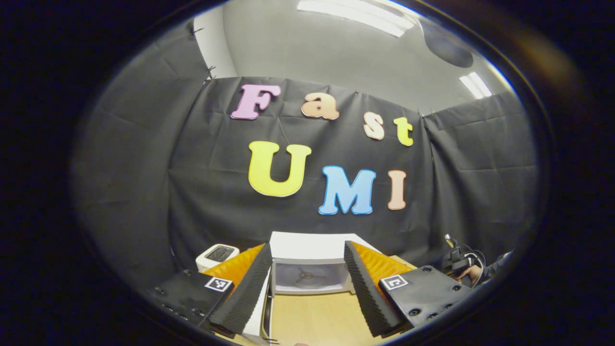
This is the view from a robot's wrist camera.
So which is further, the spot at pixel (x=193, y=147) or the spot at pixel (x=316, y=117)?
spot at pixel (x=316, y=117)

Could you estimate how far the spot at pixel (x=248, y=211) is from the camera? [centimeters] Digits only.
75.2

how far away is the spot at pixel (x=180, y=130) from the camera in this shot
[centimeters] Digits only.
67.6

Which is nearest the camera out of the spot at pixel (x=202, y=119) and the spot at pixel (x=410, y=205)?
spot at pixel (x=202, y=119)

